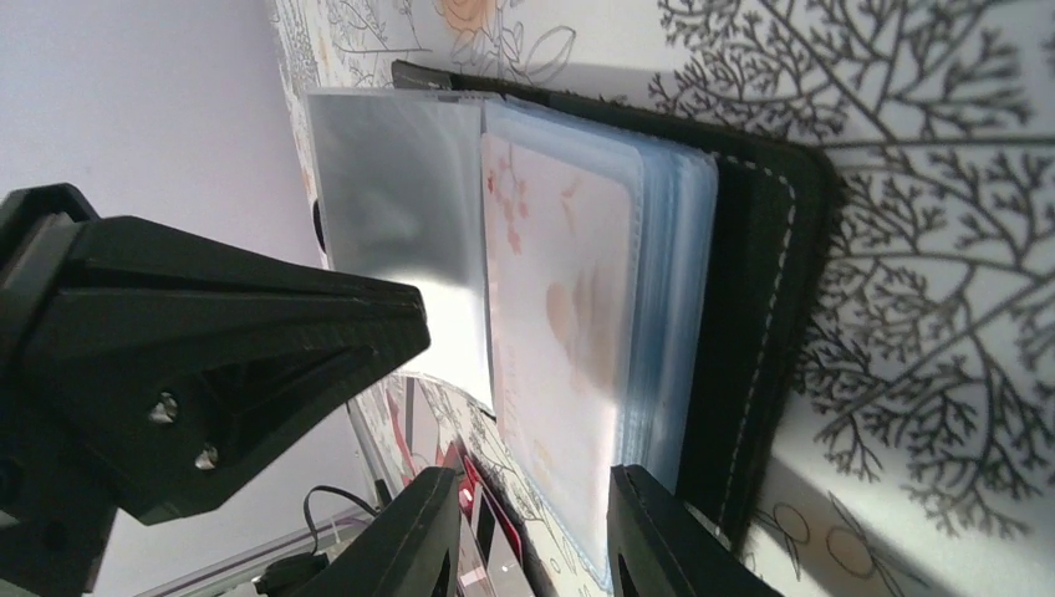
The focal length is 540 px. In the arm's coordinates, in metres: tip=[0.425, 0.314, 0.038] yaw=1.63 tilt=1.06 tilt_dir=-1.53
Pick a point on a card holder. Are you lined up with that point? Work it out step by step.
Card holder: at (778, 179)
Spot straight below the gripper: (602, 467)
Offset right in the picture: about 0.020 m
Offset up in the picture: about 0.057 m
Picture right, in the arm's axes = (cos(yaw), sin(yaw)) = (cos(1.63), sin(1.63)) = (-0.059, 0.998)
Picture up, in the arm's axes = (-sin(yaw), cos(yaw)) = (-0.998, -0.059)
Move = offset right * picture right + offset up * picture up = 0.020 * (-0.059, 0.998) + 0.057 * (-0.998, -0.059) = (-0.058, 0.017) m
Goal = tip + move = (0.425, 0.314) + (-0.058, 0.017) = (0.367, 0.331) m
Distance to move = sqrt((-0.058)^2 + 0.017^2) = 0.060 m
Lined up (within 0.02 m)? 0.060 >= 0.02, so no
